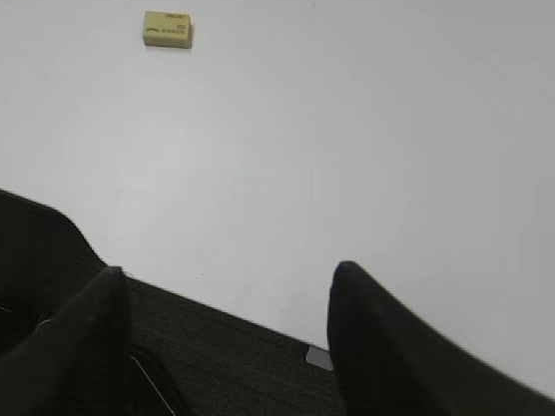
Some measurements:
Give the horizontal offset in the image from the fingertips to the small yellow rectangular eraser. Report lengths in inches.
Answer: left 1.6
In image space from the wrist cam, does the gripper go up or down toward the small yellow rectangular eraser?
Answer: up
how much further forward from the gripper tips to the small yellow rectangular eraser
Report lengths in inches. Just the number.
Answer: 10.3
